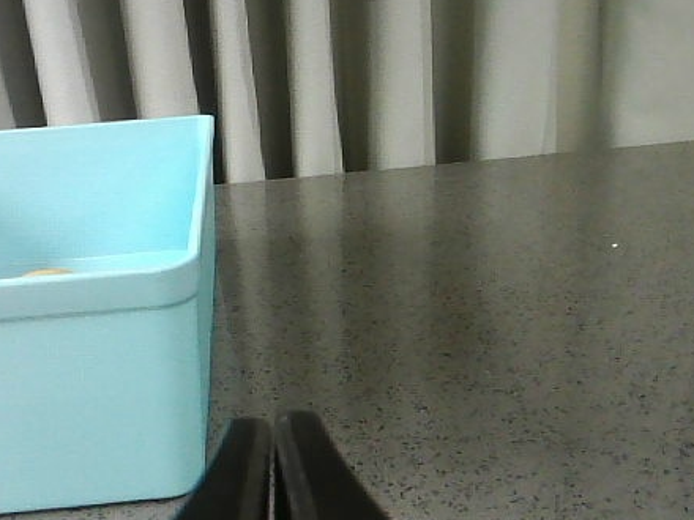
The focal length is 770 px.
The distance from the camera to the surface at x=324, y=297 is 49.3 centimetres.
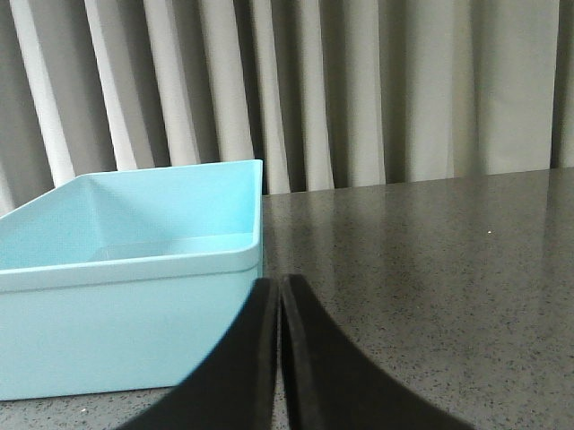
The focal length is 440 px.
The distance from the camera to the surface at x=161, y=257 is 27.8 centimetres.
